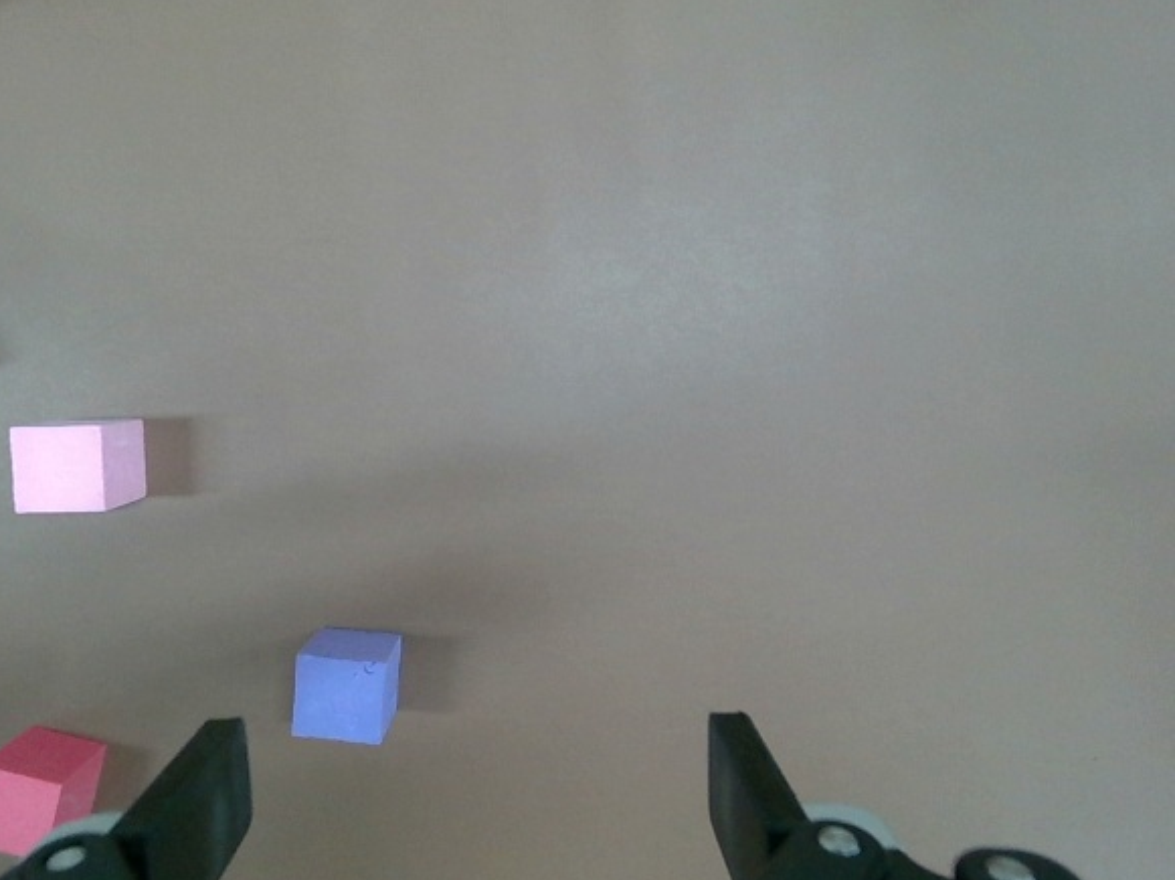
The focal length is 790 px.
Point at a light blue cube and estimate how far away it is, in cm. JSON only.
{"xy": [346, 668], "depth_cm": 53.1}
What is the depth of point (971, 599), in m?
0.58
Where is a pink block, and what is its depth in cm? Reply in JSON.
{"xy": [35, 785], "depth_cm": 54.2}
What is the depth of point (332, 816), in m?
0.60
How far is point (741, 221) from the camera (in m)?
0.56
